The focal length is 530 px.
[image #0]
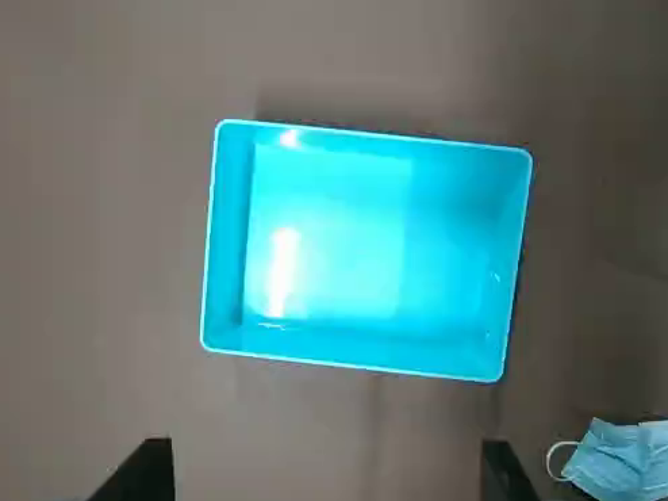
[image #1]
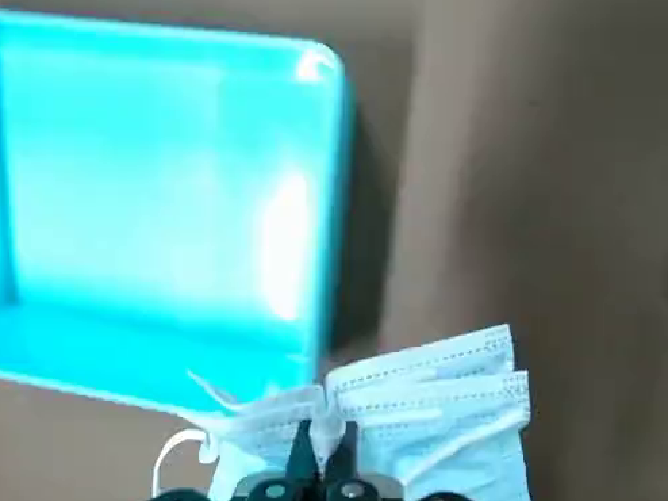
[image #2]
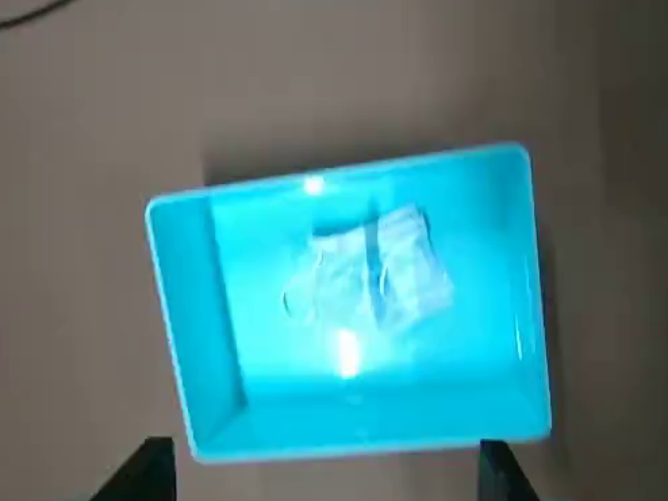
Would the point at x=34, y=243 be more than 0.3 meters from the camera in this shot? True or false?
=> True.
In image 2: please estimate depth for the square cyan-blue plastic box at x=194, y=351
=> 0.492 meters.
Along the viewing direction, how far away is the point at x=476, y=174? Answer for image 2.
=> 0.490 meters.
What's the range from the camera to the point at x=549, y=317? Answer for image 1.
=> 0.372 meters.
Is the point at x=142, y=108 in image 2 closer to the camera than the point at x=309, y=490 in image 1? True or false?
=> False.
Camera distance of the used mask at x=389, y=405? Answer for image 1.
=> 0.164 meters.
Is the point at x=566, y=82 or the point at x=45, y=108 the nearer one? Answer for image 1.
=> The point at x=566, y=82.
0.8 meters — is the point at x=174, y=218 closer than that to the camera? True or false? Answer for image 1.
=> True.
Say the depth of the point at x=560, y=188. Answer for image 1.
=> 0.353 meters.
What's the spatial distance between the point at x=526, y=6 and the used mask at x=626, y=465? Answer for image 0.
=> 0.557 meters.
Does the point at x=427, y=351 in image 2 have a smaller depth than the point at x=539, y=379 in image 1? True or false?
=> False.
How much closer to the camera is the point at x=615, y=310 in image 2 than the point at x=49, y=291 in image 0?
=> 0.164 meters.
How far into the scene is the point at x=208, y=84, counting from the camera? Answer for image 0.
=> 0.625 meters.
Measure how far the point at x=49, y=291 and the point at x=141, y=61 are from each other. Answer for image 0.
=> 0.297 meters.
